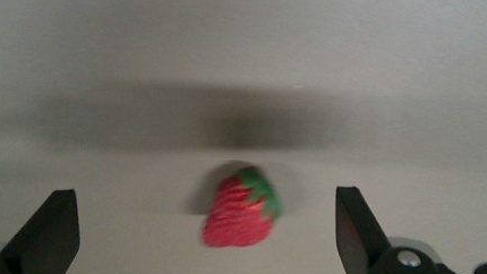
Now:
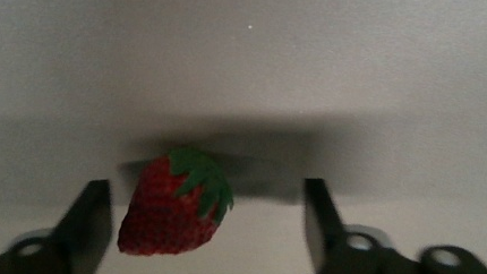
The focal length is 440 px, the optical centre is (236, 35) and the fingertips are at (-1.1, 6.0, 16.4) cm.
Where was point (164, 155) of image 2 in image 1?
[235, 175]
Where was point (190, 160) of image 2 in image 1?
[255, 178]
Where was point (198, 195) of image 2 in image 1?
[261, 203]
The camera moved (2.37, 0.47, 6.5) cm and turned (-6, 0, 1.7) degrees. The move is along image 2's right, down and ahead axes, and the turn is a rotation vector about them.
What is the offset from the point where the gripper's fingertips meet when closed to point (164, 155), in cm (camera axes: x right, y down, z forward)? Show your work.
Match in image 1: (235, 175)
Lens distortion: small
With the camera's turn undone = (235, 175) rotated by (6, 0, -1.7) degrees = (238, 126)
Shift in x = 238 - 164 = 74 px
Pixels from centre = 238 - 236 = 2 px
Depth = (focal length × move right - pixels from centre × move ahead) / shift = (440 × 2.37 - 2 × 6.5) / 74 = (1042.8 - 13) / 74 = 1029.8 / 74 = 13.9 cm
Right of the camera = (x - centre x) × depth / focal length = (164 - 236) × 13.9 / 440 = -2.3 cm
Down from the camera = (y - centre y) × depth / focal length = (155 - 35) × 13.9 / 440 = 3.8 cm
Offset = (right, down, depth) - fingertips = (-2.3, 3.8, 13.9) - (-1.1, 6.0, 16.4) = (-1.2, -2.2, -2.5) cm
Between the fingers? no
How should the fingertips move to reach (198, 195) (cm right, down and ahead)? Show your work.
Match in image 1: (261, 203)
Lens distortion: small
With the camera's turn undone = (261, 203) rotated by (6, 0, -1.7) degrees = (264, 151)
Shift in x = 264 - 198 = 66 px
Pixels from centre = 264 - 236 = 28 px
Depth = (focal length × move right - pixels from centre × move ahead) / shift = (440 × 2.37 - 28 × 6.5) / 66 = (1042.8 - 182) / 66 = 860.8 / 66 = 13.0 cm
Right of the camera = (x - centre x) × depth / focal length = (198 - 236) × 13.0 / 440 = -1.1 cm
Down from the camera = (y - centre y) × depth / focal length = (195 - 35) × 13.0 / 440 = 4.7 cm
Offset = (right, down, depth) - fingertips = (-1.1, 4.7, 13.0) - (-1.1, 6.0, 16.4) = (0.0, -1.3, -3.4) cm
Between the fingers? maybe
